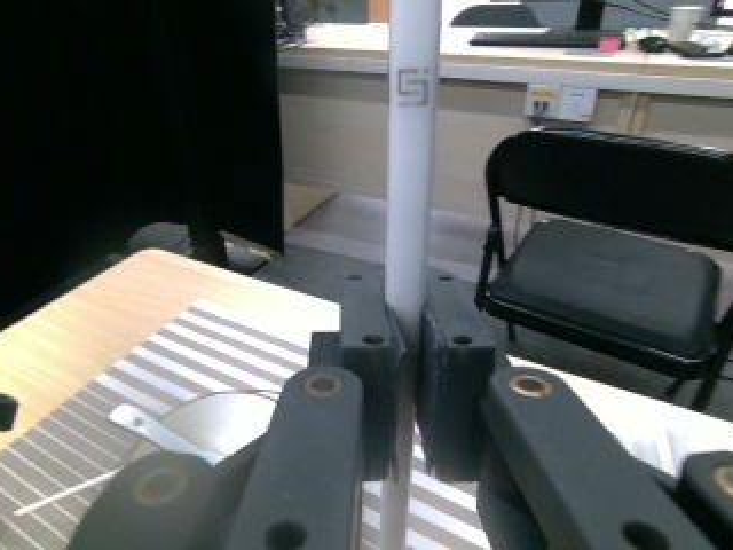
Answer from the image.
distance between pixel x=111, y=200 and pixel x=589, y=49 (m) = 1.53
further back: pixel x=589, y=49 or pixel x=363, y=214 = pixel x=363, y=214
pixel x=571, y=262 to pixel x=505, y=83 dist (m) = 0.60
